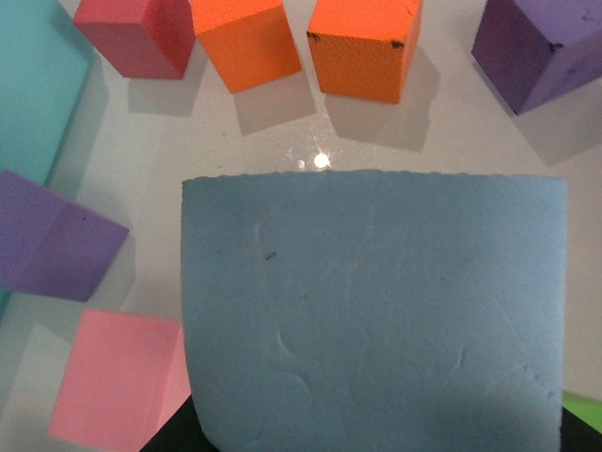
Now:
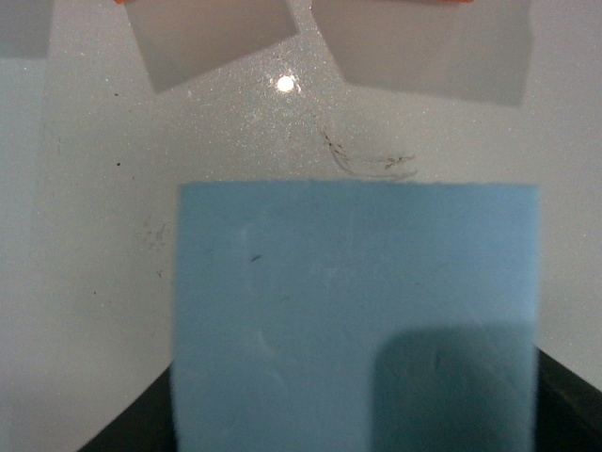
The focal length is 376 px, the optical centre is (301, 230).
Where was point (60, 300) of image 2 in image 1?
[178, 236]
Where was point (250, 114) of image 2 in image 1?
[289, 149]
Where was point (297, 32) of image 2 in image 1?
[317, 112]
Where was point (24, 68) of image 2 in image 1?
[178, 122]
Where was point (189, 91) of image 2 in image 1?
[260, 137]
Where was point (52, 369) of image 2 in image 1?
[168, 271]
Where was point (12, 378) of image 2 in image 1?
[146, 274]
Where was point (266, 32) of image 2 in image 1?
[301, 112]
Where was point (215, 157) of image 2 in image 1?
[269, 169]
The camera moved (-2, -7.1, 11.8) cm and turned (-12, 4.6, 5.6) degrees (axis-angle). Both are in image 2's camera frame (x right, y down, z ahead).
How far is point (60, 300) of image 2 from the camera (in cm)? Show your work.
Match in image 1: (178, 236)
Lens distortion: small
Corrected for the turn = (178, 236) rotated by (12, -4.6, -5.6) degrees = (139, 170)
Parallax in y = 170 − 300 = -130 px
Pixels from centre = 170 − 230 = -60 px
Depth = (focal length × move down − pixels from centre × move ahead) ÷ parallax = (376 × (-7.1) − (-60) × 11.8) ÷ (-130) = (-2669.6 − (-708)) ÷ (-130) = -1961.6 ÷ (-130) = 15.1 cm
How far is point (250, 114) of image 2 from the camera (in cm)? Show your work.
Match in image 1: (289, 149)
Lens distortion: small
Corrected for the turn = (289, 149) rotated by (12, -4.6, -5.6) degrees = (244, 64)
Parallax in y = 64 − 114 = -50 px
Pixels from centre = 64 − 230 = -166 px
Depth = (focal length × move down − pixels from centre × move ahead) ÷ parallax = (376 × (-7.1) − (-166) × 11.8) ÷ (-50) = (-2669.6 − (-1958.8)) ÷ (-50) = -710.8 ÷ (-50) = 14.2 cm
